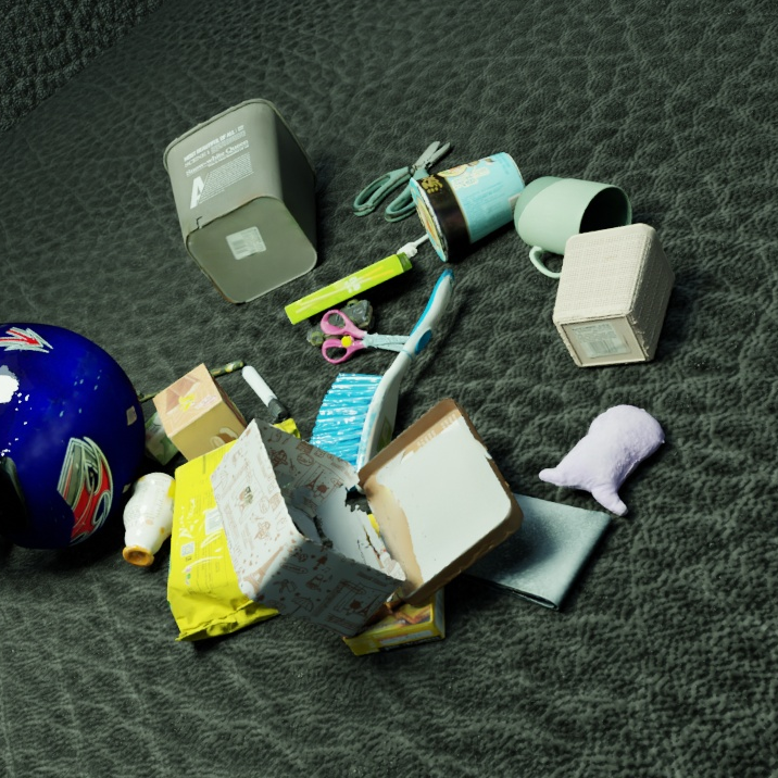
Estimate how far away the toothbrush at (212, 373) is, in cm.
135.8
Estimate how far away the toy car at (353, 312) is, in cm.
124.2
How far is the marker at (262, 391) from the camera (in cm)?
124.3
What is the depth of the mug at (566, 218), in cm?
111.4
